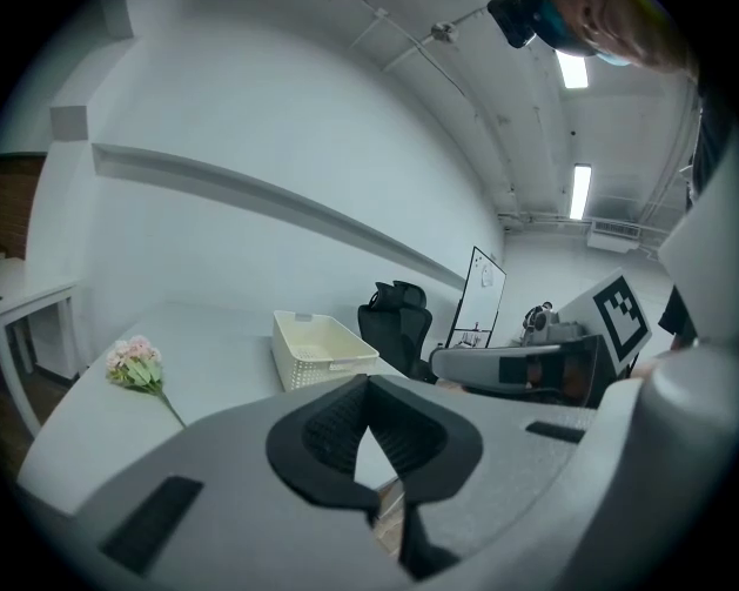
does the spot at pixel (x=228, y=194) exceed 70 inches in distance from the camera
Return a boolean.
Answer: false
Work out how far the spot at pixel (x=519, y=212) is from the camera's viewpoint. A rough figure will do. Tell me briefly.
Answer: The spot at pixel (x=519, y=212) sits about 101 inches away.
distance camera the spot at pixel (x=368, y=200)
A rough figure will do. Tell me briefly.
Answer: It's roughly 48 inches from the lens.
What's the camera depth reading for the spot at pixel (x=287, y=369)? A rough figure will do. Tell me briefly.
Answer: The depth is 16 inches.
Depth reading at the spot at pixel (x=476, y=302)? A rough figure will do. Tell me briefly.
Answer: The spot at pixel (x=476, y=302) sits about 74 inches away.
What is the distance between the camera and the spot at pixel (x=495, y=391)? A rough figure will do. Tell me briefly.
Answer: I'd say 4 inches.
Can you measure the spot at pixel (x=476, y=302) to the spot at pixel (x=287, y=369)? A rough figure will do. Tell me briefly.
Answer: 81 inches or so.
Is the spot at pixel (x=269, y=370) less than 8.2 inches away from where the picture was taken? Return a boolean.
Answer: false
